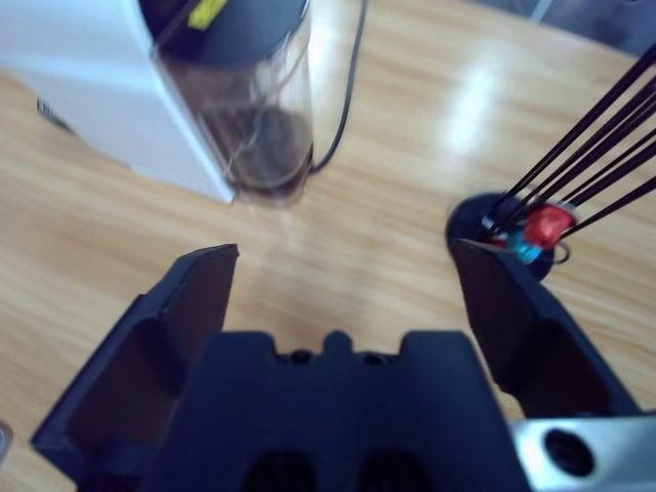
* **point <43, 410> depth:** 25.9 cm
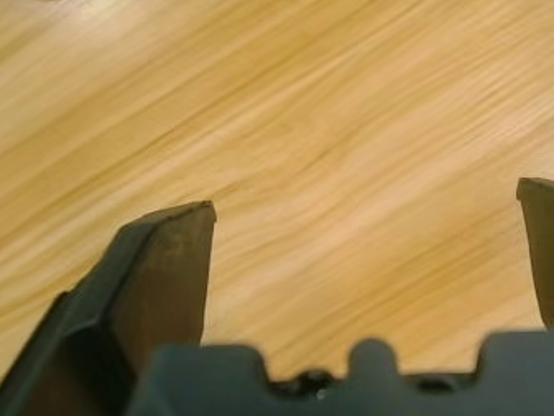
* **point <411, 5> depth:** 27.3 cm
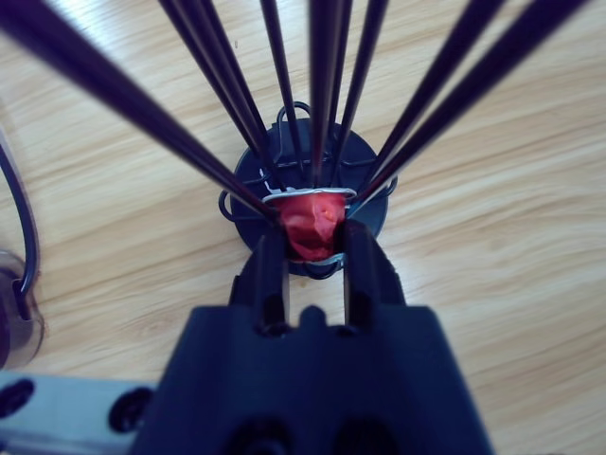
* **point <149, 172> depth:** 20.7 cm
